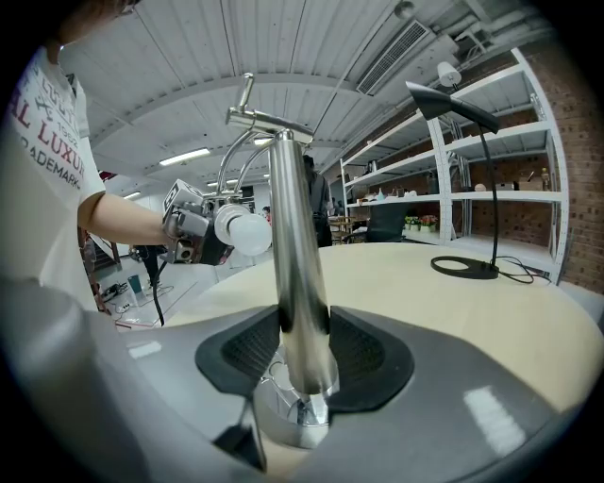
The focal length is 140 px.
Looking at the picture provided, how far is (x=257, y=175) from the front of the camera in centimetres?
399.8

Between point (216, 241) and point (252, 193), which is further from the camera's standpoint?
point (252, 193)

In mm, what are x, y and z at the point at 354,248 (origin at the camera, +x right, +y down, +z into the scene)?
(238, 50, 663)

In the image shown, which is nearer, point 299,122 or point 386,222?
point 386,222

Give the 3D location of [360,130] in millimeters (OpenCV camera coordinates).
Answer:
(1285, -2511, 2737)

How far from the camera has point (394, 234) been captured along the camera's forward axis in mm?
1236

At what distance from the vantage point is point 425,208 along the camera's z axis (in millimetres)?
1622

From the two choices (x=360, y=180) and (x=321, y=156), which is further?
(x=321, y=156)

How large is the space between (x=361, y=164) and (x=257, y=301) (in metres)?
3.066

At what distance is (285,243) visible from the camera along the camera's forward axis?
10.0 cm

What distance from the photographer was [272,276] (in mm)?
442

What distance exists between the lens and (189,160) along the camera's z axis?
2.723 meters

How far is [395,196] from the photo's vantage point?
161.8 cm

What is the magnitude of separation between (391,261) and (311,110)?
2.961 meters

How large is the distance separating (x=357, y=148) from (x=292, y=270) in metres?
3.826

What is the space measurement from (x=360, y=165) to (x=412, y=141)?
1246mm

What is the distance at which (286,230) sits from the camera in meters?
0.100
